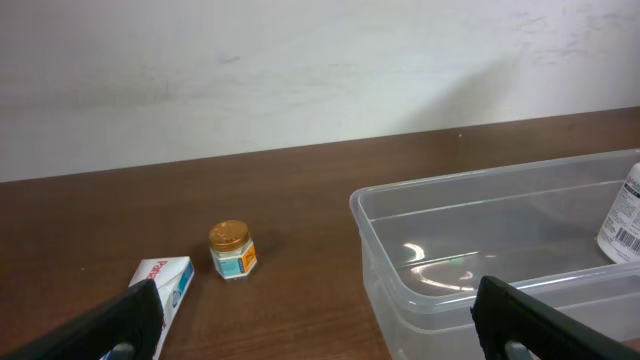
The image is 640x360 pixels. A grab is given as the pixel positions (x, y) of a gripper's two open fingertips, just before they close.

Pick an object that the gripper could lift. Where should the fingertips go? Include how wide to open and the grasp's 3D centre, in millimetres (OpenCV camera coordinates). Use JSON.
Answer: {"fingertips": [[202, 263], [263, 245]], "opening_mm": 63, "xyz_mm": [-91, 76, 336]}

